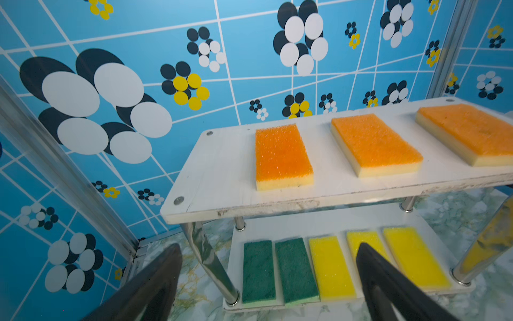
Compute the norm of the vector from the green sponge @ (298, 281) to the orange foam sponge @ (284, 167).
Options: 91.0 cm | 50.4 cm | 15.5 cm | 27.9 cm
27.9 cm
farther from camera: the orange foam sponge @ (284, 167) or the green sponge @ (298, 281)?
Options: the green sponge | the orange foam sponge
the green sponge
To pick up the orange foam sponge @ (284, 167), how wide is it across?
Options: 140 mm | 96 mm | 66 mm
66 mm
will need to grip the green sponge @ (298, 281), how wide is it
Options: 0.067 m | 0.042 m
0.067 m
